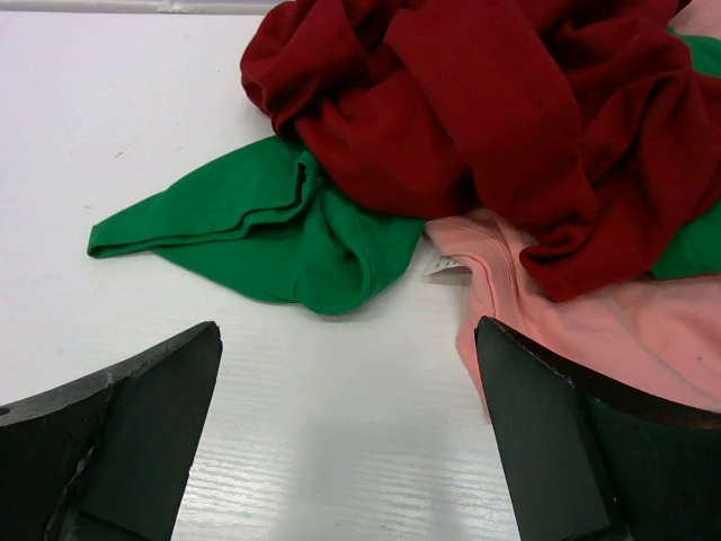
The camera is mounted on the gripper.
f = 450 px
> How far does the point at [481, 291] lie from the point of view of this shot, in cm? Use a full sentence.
The estimated depth of the point at [481, 291] from the camera is 23.8 cm.
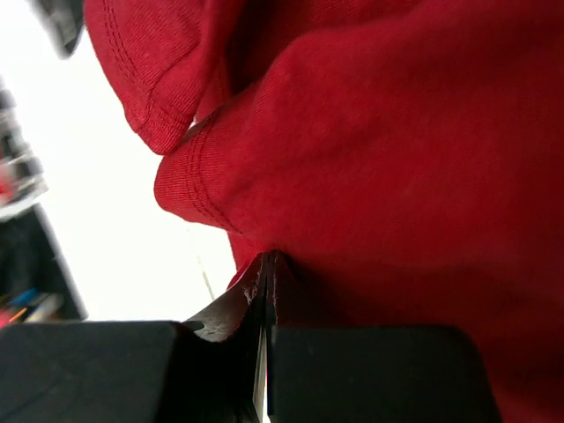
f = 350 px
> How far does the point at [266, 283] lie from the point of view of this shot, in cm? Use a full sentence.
The estimated depth of the point at [266, 283] from the camera is 10.7 cm.
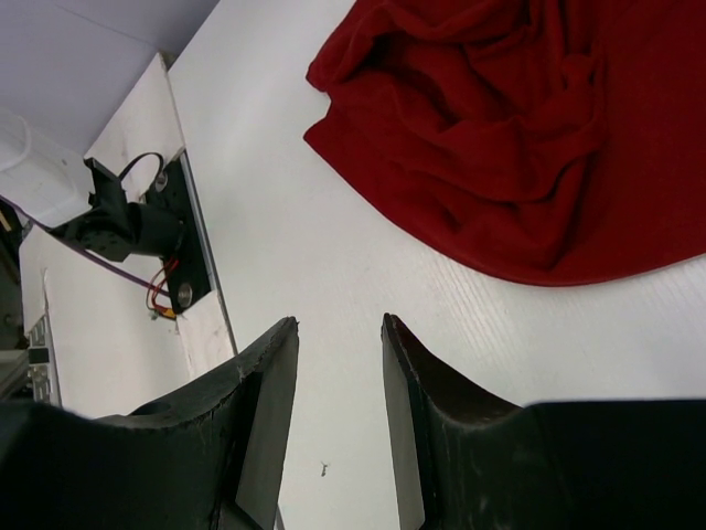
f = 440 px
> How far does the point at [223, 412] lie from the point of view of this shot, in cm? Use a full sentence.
The estimated depth of the point at [223, 412] from the camera is 7.1 cm.
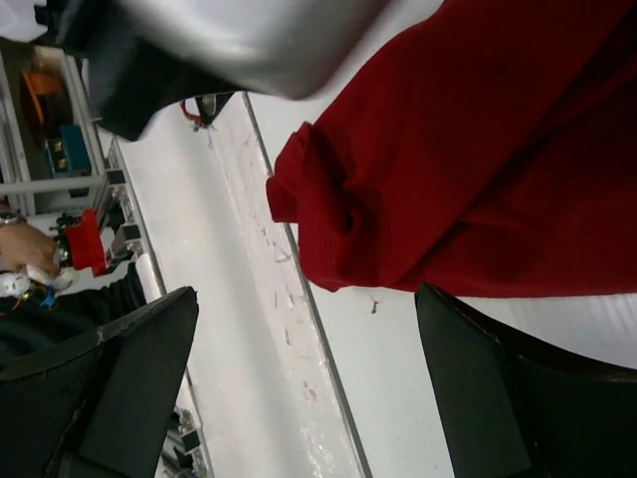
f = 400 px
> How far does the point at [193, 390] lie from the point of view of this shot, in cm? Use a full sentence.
The estimated depth of the point at [193, 390] from the camera is 71.6 cm.
